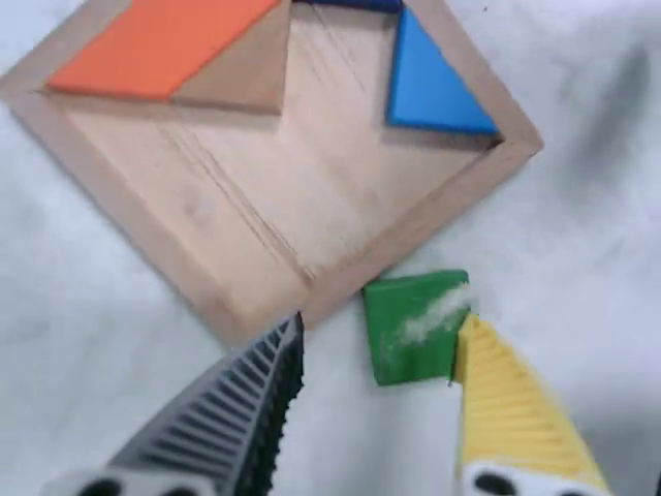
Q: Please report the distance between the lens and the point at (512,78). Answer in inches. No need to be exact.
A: 6 inches
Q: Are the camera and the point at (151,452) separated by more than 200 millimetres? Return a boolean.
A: False
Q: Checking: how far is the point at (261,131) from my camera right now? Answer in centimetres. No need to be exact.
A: 15 centimetres
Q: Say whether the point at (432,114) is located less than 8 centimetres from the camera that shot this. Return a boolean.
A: False
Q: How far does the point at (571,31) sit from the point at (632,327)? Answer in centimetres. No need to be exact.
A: 11 centimetres
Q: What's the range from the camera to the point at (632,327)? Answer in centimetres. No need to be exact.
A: 17 centimetres
